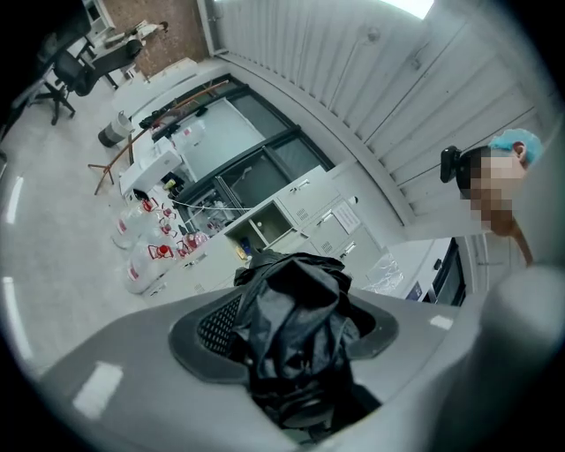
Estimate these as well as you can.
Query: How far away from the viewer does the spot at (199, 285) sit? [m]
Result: 0.77 m
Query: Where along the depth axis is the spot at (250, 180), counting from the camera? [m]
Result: 1.84 m
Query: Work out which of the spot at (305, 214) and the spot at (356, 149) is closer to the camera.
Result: the spot at (305, 214)
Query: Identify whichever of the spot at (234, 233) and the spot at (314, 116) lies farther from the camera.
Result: the spot at (314, 116)
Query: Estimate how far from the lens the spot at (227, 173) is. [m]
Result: 1.67 m
